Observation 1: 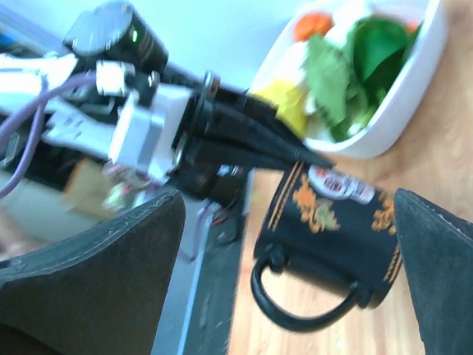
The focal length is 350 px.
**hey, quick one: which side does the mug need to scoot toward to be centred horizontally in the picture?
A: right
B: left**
B

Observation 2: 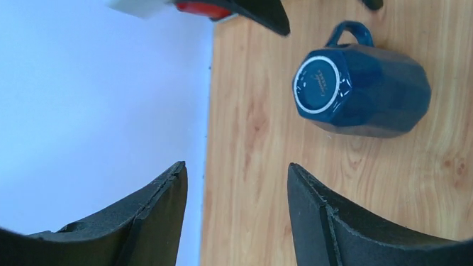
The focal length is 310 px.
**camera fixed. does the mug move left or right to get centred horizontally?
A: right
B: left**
B

